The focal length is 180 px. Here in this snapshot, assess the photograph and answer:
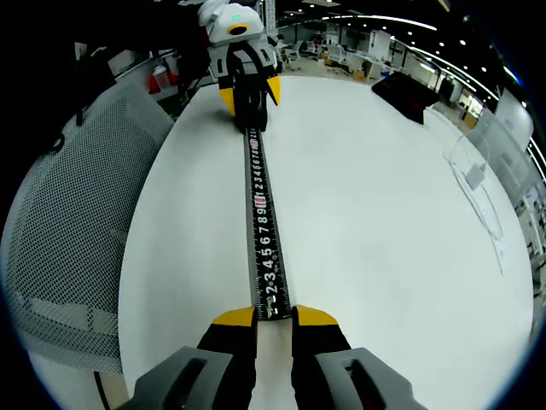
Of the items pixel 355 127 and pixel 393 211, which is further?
pixel 355 127

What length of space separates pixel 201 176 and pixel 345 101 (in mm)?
337

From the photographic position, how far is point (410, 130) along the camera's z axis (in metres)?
0.271

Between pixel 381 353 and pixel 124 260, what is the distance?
259 mm

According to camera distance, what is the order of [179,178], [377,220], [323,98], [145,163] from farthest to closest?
[323,98] > [145,163] > [179,178] > [377,220]

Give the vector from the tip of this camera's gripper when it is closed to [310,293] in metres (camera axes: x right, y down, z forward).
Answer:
(0.024, -0.003, 0.004)

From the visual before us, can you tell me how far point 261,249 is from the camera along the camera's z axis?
0.143 meters

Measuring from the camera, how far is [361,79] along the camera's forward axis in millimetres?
2627

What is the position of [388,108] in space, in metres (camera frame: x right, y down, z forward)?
(0.280, -0.267, 0.321)

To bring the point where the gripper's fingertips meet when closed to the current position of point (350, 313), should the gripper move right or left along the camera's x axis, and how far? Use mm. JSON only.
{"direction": "right", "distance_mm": 55}

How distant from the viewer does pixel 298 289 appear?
0.430 ft

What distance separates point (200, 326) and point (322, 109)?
36.0 centimetres

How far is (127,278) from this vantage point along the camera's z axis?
0.417ft

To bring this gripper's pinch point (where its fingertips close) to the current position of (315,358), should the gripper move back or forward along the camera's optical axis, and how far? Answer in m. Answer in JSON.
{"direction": "back", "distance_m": 0.076}

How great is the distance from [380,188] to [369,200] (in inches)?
1.13

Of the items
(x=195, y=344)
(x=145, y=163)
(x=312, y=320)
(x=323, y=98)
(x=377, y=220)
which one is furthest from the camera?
(x=323, y=98)

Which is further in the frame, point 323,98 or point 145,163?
point 323,98

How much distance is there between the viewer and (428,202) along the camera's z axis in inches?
6.89

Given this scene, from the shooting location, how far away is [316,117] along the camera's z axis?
0.264 m

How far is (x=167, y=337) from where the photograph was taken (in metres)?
0.104

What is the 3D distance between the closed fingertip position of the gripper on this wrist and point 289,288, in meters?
0.012

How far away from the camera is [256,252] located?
0.463 feet

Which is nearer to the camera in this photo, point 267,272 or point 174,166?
point 267,272

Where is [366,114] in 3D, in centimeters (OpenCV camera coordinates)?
(18.1, -20.3, 28.3)

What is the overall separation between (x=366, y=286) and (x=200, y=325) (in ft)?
0.451

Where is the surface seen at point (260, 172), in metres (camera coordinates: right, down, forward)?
(-0.016, -0.049, 0.191)

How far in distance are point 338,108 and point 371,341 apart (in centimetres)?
36.6
